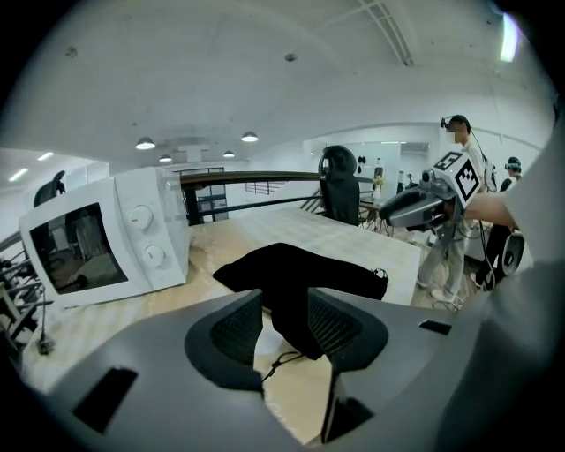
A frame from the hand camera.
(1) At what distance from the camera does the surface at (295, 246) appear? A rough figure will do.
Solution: About 40 cm.
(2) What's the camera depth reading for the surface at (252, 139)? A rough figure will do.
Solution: About 361 cm.
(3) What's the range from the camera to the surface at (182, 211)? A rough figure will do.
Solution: About 37 cm.
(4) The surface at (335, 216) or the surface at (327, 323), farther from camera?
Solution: The surface at (335, 216).
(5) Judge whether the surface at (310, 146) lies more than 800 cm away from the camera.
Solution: Nope.
